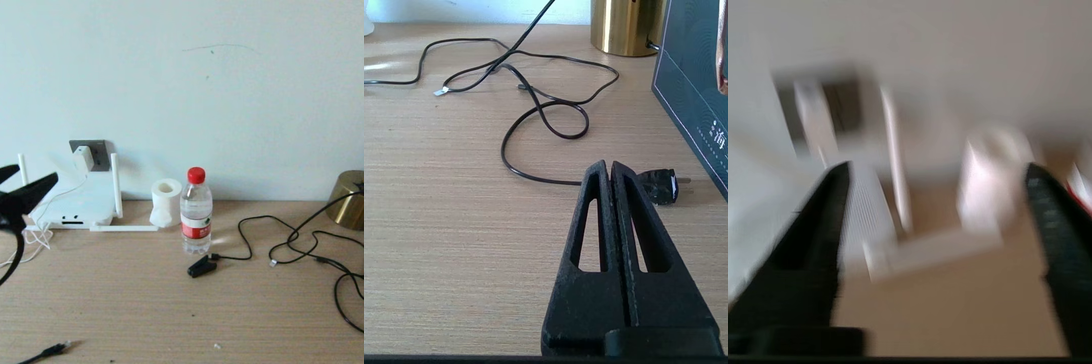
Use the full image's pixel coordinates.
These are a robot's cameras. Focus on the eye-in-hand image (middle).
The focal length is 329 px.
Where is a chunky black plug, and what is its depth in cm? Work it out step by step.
Location: (662, 186)
Edge pixels: (655, 169), (665, 205)
Span in the image = sqrt((665 - 655)^2 + (205 - 169)^2) = 37 px
Physical span: about 3.2 cm
Distance from the camera = focal length * physical span / span in the image = 329 * 3.2 / 37 = 28.5 cm
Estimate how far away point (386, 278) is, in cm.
24.4
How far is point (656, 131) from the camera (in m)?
0.357
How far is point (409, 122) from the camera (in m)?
0.369
